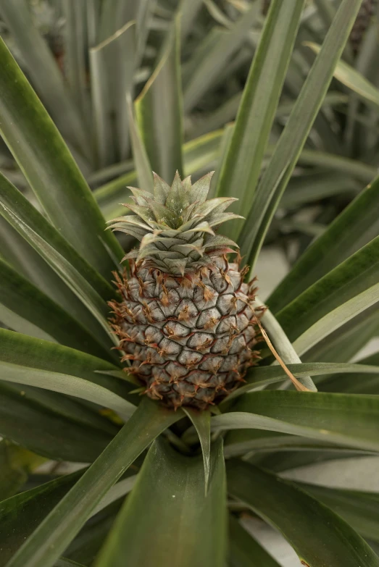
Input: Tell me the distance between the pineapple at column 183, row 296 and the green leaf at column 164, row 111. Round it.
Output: 26 centimetres
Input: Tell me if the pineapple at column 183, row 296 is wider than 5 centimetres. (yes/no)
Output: yes
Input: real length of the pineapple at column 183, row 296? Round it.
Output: 18 centimetres
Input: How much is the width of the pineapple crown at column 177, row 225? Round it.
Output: 9 centimetres
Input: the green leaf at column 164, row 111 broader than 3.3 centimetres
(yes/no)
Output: yes
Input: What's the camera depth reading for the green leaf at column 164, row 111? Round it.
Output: 69 centimetres
